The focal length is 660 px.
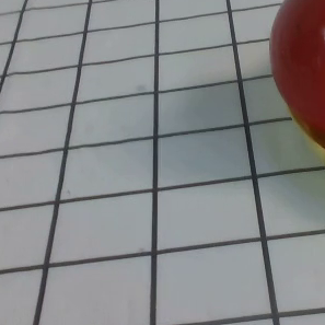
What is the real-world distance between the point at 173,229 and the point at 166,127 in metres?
0.075

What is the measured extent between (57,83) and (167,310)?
0.188m

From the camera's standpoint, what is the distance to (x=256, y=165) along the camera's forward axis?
0.320 m

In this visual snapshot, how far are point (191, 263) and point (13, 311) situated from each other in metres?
0.077

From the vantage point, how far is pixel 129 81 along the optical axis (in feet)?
1.294

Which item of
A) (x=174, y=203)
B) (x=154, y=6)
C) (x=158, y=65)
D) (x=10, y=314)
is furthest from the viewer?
(x=154, y=6)

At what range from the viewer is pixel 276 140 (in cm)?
33.1

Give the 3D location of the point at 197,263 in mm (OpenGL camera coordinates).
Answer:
(15, -43, -281)

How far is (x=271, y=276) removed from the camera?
0.268 meters

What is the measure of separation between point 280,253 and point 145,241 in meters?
0.061

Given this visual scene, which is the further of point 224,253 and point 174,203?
point 174,203

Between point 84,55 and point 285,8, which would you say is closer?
point 285,8

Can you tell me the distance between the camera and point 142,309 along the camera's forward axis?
10.57 inches

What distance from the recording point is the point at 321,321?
0.814ft

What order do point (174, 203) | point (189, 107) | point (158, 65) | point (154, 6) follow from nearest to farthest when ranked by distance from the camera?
1. point (174, 203)
2. point (189, 107)
3. point (158, 65)
4. point (154, 6)

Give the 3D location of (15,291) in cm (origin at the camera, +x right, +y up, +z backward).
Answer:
(-6.2, -5.5, -28.8)

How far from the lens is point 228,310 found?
26.0 cm

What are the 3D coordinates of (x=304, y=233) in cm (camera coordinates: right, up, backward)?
(6.1, -3.1, -28.2)

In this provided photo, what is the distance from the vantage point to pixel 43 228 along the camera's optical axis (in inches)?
12.37

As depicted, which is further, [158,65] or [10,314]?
[158,65]

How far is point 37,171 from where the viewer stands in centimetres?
34.6

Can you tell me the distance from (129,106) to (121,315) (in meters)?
0.142

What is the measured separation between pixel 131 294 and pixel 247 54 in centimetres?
18.1
